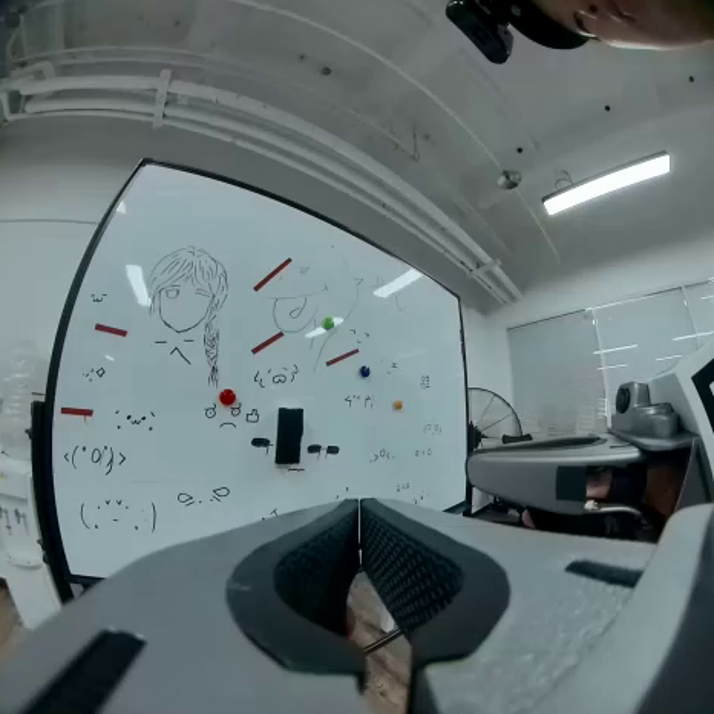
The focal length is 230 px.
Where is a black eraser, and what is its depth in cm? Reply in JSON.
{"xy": [288, 417], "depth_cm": 45.9}
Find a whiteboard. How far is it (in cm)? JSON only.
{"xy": [207, 287], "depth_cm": 39.4}
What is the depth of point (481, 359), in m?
2.664
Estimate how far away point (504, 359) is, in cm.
262.2
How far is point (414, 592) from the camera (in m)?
0.066
